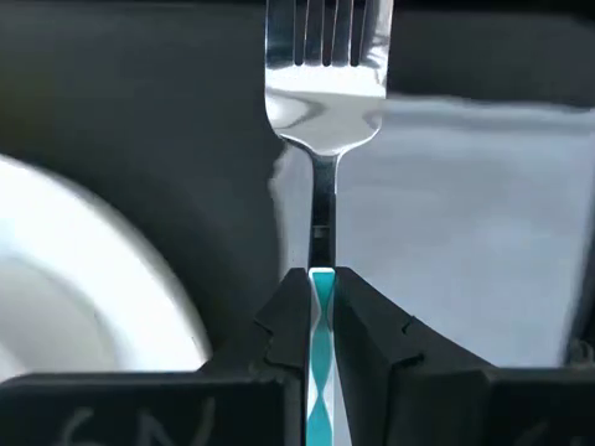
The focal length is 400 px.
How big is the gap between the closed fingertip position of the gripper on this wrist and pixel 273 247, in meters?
0.087

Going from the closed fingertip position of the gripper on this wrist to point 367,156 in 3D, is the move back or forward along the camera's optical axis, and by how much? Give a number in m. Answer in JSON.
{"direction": "forward", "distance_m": 0.053}

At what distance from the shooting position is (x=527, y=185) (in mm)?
153

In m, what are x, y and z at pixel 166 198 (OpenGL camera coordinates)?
(-0.065, 0.012, -0.198)

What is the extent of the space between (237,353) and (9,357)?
0.153 meters

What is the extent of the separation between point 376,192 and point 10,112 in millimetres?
190

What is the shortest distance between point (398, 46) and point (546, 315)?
0.409 feet

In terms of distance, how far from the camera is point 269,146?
0.178 m

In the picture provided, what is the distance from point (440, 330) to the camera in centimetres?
18.1

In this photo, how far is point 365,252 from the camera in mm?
177

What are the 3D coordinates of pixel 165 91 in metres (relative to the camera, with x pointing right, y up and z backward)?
(-0.060, 0.060, -0.180)

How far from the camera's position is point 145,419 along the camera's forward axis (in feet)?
0.109

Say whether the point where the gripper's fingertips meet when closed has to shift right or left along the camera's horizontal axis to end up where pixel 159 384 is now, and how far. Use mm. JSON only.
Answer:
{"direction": "left", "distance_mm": 20}

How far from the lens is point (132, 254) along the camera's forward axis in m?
0.192

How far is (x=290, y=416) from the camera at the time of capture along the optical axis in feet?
0.111

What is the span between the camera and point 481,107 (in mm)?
150

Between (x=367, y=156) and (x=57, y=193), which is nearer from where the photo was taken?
(x=367, y=156)

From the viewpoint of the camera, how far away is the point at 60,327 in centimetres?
19.6

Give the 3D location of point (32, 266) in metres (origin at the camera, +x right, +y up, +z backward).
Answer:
(-0.143, -0.024, -0.214)

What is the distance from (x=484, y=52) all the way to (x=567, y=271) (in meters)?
0.091

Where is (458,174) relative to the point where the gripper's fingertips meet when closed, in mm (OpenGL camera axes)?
(54, 37, -48)

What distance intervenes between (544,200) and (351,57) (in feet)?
0.333

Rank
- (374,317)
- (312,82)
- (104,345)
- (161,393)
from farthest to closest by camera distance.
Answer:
1. (104,345)
2. (312,82)
3. (374,317)
4. (161,393)

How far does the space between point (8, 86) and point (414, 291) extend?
0.729 feet

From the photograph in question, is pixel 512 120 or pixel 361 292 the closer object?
pixel 361 292

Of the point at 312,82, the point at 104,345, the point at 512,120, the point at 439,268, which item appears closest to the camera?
the point at 312,82

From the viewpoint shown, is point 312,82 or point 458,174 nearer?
point 312,82
